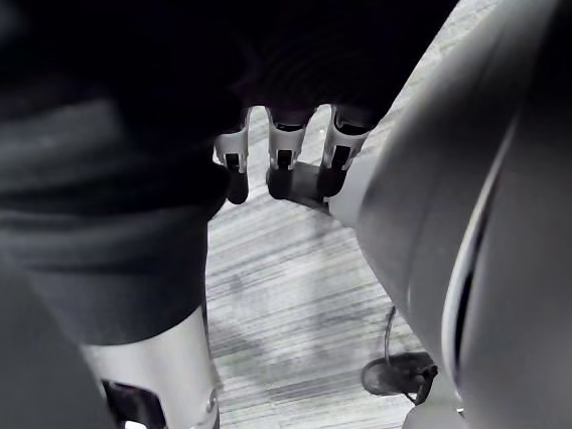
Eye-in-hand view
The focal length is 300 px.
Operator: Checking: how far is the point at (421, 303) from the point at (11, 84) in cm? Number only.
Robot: 12.8
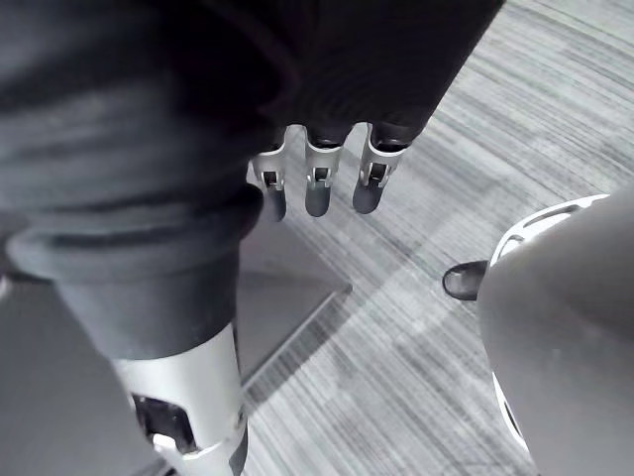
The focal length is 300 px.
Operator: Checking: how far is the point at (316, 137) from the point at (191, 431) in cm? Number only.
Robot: 12.3
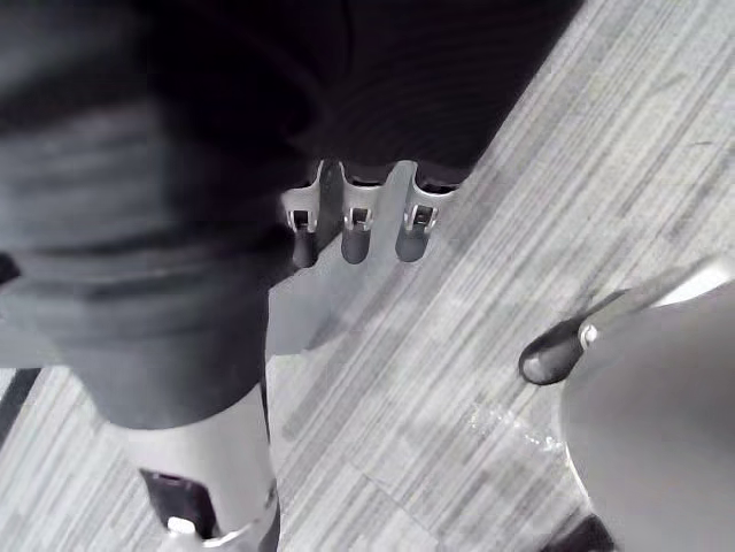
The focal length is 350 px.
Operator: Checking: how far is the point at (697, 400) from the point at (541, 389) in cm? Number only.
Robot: 43.0
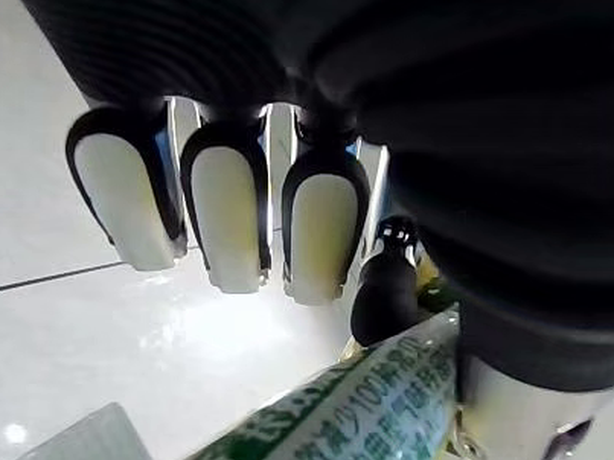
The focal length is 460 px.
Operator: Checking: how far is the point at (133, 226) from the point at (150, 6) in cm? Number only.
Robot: 5.2
